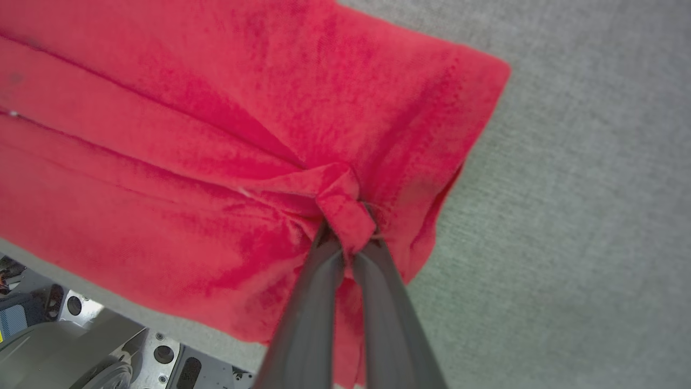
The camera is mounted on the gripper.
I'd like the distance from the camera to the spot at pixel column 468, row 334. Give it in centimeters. 10.7 centimeters.
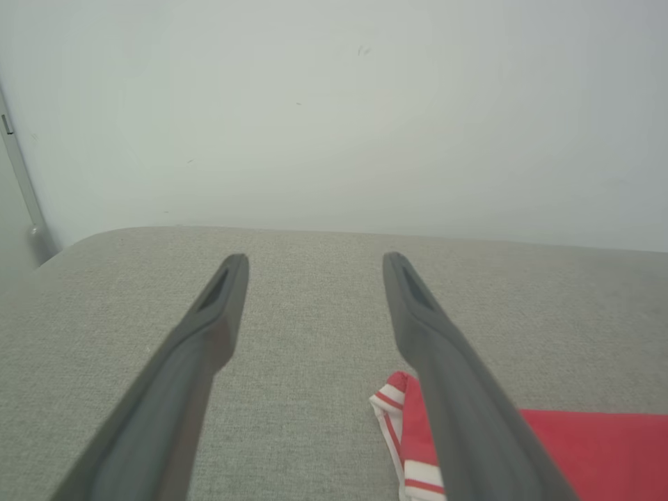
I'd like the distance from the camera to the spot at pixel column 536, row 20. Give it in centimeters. 53.8 centimeters.
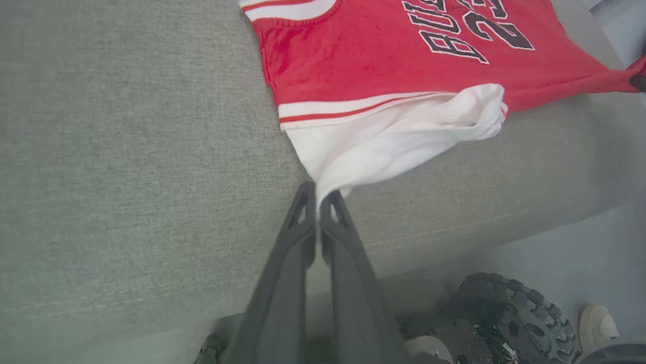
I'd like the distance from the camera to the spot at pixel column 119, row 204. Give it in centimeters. 14.3 centimeters.
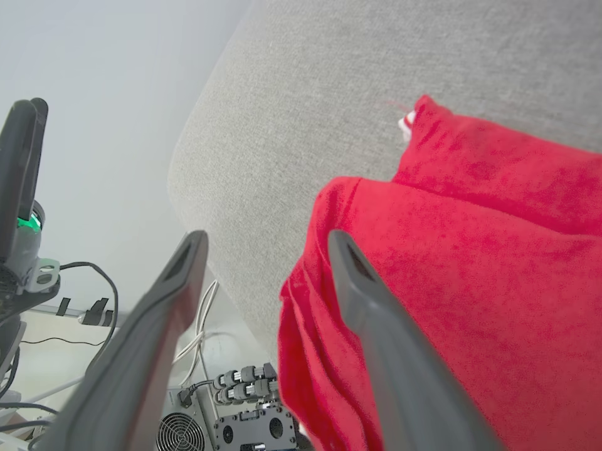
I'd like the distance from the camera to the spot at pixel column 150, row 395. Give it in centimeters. 6.1 centimeters.
